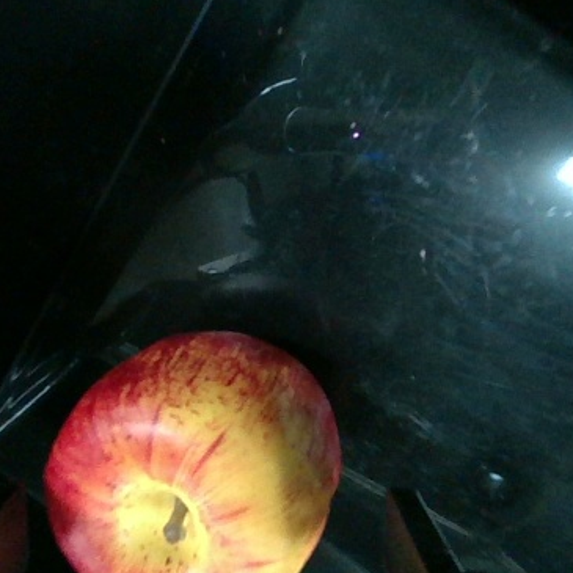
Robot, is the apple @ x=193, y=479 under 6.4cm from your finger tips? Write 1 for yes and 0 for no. 1
